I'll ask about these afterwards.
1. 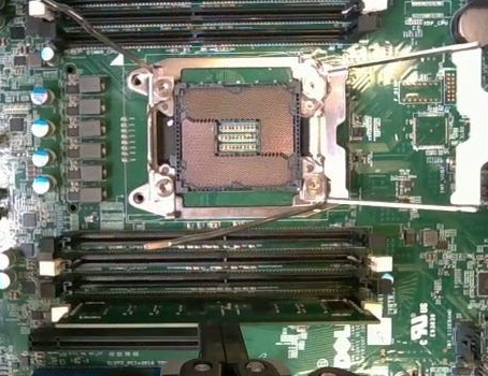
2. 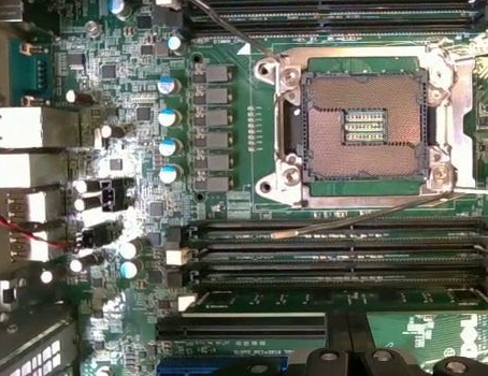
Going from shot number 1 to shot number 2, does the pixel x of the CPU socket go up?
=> yes
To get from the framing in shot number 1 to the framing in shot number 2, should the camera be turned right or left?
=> left
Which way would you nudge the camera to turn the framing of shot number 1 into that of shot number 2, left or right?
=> left
